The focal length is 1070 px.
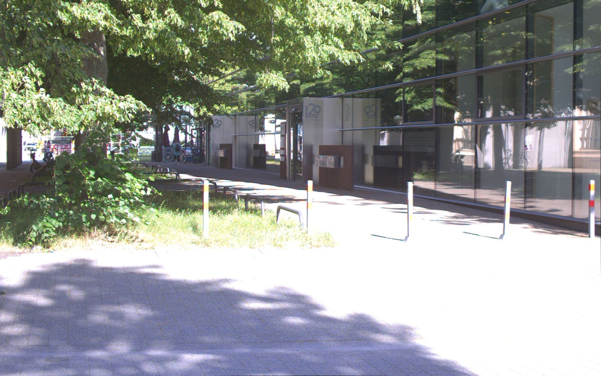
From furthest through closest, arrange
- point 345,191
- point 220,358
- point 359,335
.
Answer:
point 345,191 → point 359,335 → point 220,358

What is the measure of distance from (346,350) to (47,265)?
546cm

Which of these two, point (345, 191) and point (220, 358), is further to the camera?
point (345, 191)

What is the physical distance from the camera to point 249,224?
18.4m

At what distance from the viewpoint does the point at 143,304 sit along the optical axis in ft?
35.3

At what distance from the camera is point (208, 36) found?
1314 centimetres

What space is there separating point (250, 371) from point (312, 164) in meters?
25.3

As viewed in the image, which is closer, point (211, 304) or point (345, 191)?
point (211, 304)

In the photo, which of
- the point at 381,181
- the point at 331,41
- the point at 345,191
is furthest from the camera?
the point at 381,181

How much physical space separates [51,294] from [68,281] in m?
0.82

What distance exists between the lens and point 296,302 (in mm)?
11055

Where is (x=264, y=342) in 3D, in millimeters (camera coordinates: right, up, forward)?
(-295, -1348, 9179)

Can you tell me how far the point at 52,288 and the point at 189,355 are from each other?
10.8 ft

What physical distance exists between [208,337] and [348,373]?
1.79m

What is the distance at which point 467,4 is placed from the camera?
39.0 meters

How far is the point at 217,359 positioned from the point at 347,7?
9.65 m

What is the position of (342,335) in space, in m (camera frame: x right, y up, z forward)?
(0.39, -1.33, 9.52)

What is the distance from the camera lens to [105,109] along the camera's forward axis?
1271 cm

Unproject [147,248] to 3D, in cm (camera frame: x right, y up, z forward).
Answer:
(-209, -88, 1489)

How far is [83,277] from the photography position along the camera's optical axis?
12.4m

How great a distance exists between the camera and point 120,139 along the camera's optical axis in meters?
12.9

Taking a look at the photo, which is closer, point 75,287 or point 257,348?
point 257,348

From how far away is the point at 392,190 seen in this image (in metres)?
28.6
